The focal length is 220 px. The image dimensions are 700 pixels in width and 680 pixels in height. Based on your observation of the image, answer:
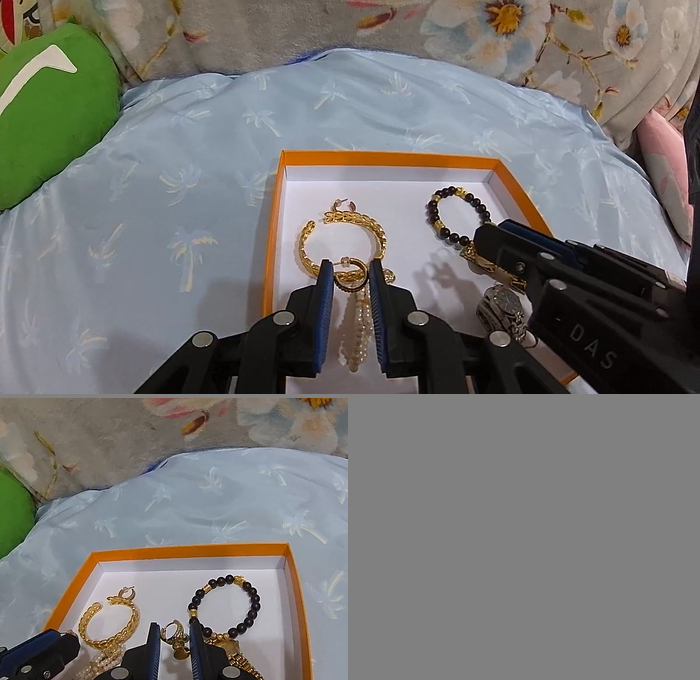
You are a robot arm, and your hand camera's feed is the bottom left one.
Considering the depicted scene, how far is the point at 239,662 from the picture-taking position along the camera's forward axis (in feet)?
0.41

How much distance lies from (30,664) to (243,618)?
0.517 feet

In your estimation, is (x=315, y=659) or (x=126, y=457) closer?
(x=315, y=659)

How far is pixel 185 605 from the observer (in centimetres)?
19.3

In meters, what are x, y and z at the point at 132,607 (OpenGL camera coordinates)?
(-0.038, -0.063, -0.199)

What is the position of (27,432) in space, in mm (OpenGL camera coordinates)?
(-294, 234, -355)

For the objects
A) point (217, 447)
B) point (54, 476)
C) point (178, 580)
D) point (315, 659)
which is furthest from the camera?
point (54, 476)

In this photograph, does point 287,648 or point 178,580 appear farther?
point 178,580

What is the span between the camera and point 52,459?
16.04 inches

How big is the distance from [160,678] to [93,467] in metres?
0.40

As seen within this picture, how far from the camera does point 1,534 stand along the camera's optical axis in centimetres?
39.8

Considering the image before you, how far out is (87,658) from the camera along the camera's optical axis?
16.5cm

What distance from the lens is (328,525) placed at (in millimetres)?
213

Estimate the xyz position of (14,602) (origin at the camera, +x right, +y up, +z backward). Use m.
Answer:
(-0.235, -0.082, -0.260)

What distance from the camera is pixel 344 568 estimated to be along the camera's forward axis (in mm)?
173

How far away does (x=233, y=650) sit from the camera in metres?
0.14

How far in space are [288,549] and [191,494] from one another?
0.543 ft

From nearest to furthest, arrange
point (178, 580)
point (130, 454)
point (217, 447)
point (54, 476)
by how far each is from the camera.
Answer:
1. point (178, 580)
2. point (217, 447)
3. point (130, 454)
4. point (54, 476)

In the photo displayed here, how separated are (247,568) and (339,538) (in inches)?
4.49

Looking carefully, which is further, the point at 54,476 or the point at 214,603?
the point at 54,476

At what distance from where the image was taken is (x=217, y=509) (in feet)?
0.91

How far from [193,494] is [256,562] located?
143 mm

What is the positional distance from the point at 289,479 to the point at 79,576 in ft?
0.92
